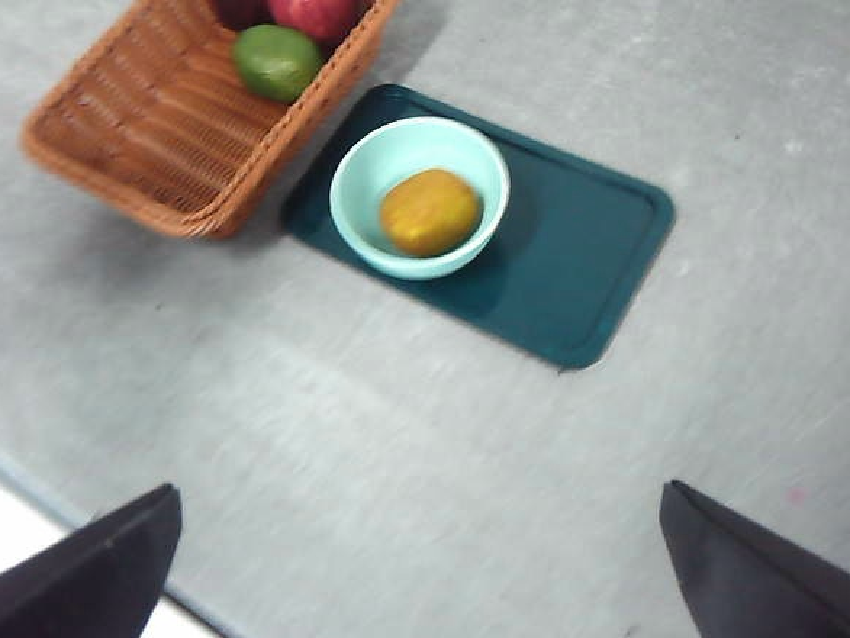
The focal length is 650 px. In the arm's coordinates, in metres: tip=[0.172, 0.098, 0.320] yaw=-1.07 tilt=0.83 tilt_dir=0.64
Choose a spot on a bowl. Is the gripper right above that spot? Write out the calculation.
Bowl: pixel (403, 148)
Where the gripper would land: (490, 612)
Offset right in the image ≈ -0.049 m
Offset up in the image ≈ 0.310 m
Image right, in the arm's axes = (cos(yaw), sin(yaw)) = (cos(-1.07), sin(-1.07)) = (0.480, -0.877)
Image up, in the arm's axes = (-sin(yaw), cos(yaw)) = (0.877, 0.480)
Move = offset right × image right + offset up × image up = -0.049 × (0.480, -0.877) + 0.310 × (0.877, 0.480) = (0.248, 0.192) m
New position = tip + move = (0.172, 0.098) + (0.248, 0.192) = (0.420, 0.290) m
Distance to move = √(0.248² + 0.192²) = 0.314 m
Lined up (within 0.02 m)? 0.314 ≥ 0.02, so no
